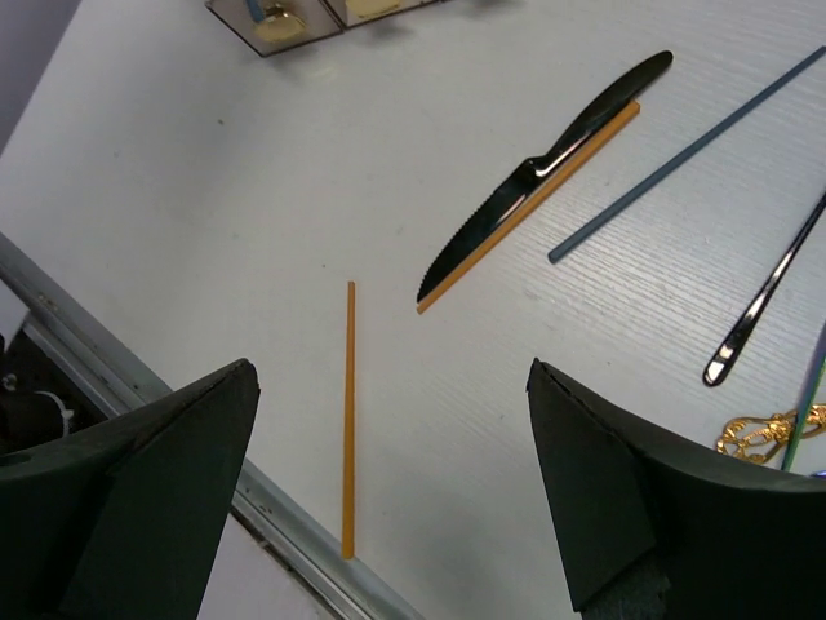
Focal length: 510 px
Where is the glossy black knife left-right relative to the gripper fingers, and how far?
Right by 3.3 in.
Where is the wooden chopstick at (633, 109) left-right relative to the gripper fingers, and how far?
Right by 5.5 in.
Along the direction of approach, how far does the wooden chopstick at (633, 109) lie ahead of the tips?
8.4 in.
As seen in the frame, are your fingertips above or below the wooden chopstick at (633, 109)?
Below.
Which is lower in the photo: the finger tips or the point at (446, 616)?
The point at (446, 616).
